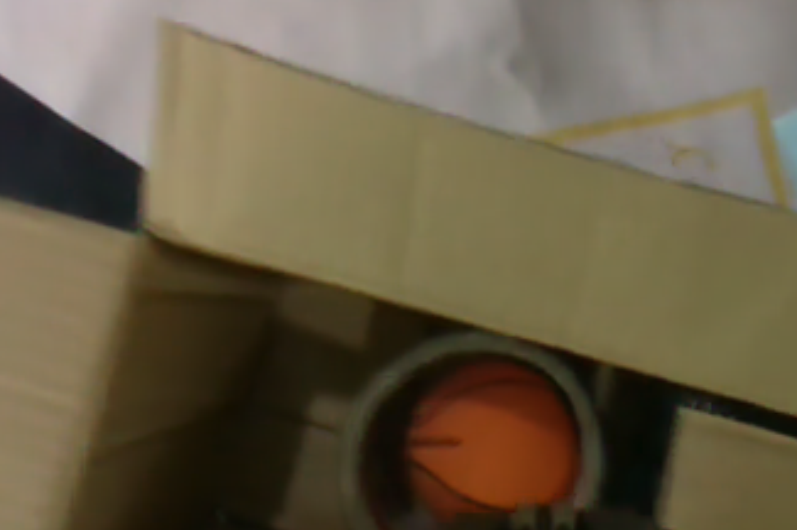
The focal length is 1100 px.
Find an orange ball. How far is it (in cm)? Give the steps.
Location: (491, 435)
Endpoints: (407, 451), (574, 422)
Size in pixels = √((574 − 407)² + (451 − 422)²) = 169 px
True size ≈ 5.6 cm
Depth = focal length × true size / size in pixels = 1100 × 5.6 / 169 = 36.4 cm
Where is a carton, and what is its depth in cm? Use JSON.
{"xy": [104, 376], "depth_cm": 28.6}
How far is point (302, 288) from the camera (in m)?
0.416
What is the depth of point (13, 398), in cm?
28.0
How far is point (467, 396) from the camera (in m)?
0.367
